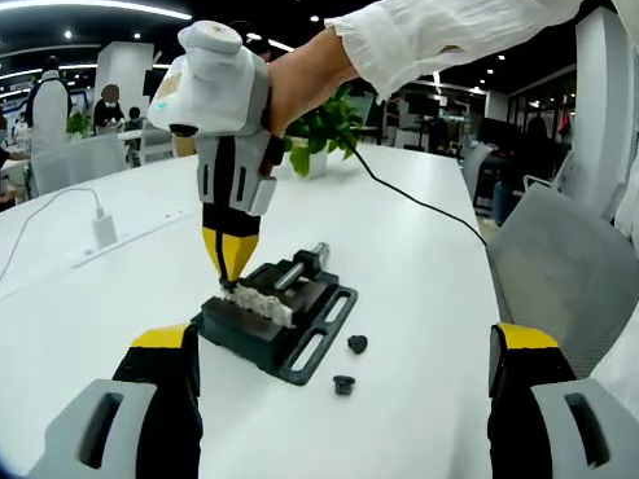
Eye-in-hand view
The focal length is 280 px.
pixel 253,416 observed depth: 18.0 cm
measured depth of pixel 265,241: 45.4 cm
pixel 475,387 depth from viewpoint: 19.9 cm
